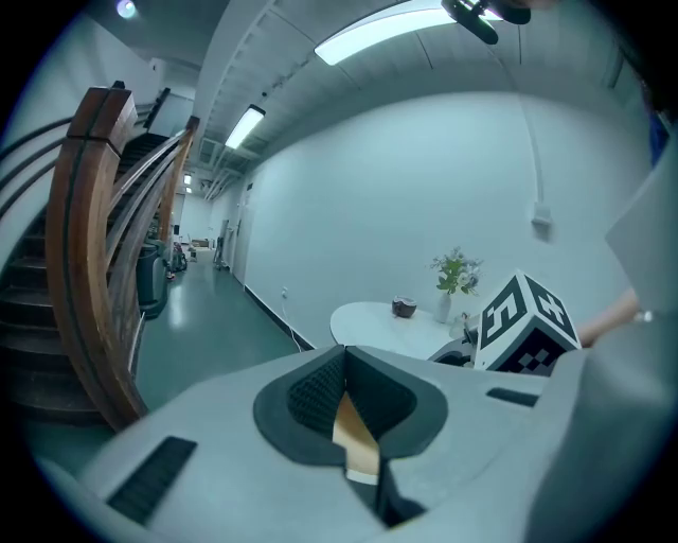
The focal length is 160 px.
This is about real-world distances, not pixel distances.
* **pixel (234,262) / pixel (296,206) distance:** 2.22 m.
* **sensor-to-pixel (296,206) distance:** 1.52 m.
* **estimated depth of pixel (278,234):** 1.71 m.
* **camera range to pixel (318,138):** 1.39 m.
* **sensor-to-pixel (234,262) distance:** 2.87 m.
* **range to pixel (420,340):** 0.43 m.
